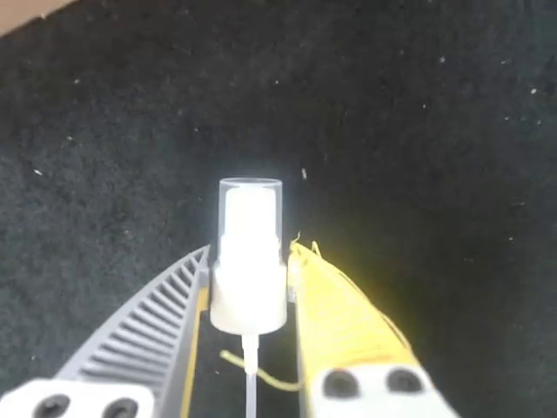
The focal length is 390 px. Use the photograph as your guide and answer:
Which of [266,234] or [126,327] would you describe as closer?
[126,327]

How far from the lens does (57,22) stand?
0.403ft

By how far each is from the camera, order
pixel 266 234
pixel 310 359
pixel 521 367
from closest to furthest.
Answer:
pixel 310 359 → pixel 266 234 → pixel 521 367

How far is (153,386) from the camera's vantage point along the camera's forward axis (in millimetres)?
78

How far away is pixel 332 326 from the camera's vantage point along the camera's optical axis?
96mm

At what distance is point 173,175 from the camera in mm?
131

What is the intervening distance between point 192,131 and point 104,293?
0.062 m

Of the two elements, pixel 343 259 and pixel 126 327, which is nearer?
pixel 126 327

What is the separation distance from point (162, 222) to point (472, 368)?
12.5 centimetres

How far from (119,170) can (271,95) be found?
0.181 ft

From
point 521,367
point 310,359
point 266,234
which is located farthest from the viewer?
point 521,367

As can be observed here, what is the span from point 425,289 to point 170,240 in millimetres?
91

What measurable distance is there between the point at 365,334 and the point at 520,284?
0.087 m

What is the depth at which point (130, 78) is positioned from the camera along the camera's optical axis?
0.126 meters

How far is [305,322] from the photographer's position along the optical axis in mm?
100

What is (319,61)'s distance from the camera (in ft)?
0.423

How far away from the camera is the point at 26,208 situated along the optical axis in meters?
0.129

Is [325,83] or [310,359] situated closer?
[310,359]

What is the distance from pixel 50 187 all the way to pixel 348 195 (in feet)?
0.324

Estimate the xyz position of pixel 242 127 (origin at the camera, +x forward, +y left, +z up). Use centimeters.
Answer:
(13.0, 0.9, 2.5)

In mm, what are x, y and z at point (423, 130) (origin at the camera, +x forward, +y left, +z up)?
(134, -52, 25)

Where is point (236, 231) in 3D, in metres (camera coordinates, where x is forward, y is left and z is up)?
(0.115, 0.009, -0.008)

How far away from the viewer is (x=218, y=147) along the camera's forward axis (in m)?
0.131
